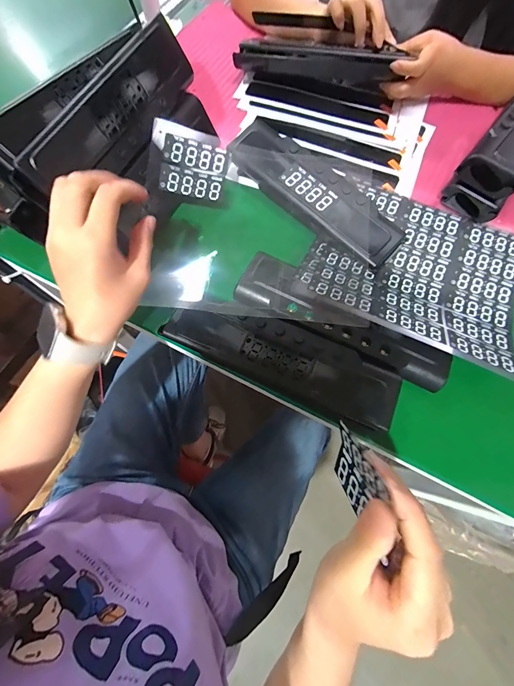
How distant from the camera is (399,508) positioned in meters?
0.17

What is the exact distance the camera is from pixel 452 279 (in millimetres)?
369

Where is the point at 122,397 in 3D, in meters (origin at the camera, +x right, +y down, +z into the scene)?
(-0.231, 0.093, 0.506)

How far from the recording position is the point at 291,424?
0.60m

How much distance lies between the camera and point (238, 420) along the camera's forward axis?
3.526 ft

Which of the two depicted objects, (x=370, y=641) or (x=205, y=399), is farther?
(x=205, y=399)

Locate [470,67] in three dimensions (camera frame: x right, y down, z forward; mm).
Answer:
(307, -397, 426)

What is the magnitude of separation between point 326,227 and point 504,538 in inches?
29.33

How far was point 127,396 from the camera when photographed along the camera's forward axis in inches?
19.88

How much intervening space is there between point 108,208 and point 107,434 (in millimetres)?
388

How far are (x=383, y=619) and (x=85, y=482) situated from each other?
1.464 ft

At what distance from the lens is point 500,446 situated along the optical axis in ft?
1.03

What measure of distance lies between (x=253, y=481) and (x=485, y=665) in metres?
1.14

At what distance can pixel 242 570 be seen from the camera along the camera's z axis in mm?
427

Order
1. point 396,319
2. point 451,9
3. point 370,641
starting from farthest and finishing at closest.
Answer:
point 451,9, point 396,319, point 370,641

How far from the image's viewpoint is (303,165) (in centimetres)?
37.1

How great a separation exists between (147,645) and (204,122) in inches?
20.82

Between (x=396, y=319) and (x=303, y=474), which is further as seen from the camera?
(x=303, y=474)

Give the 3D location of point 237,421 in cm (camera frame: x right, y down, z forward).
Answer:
(-7.0, 28.4, 107.1)

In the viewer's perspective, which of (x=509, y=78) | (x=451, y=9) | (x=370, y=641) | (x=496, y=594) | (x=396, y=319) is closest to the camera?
(x=370, y=641)

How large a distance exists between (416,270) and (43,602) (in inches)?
18.38

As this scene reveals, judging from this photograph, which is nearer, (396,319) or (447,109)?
(396,319)

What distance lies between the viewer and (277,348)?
30.7cm
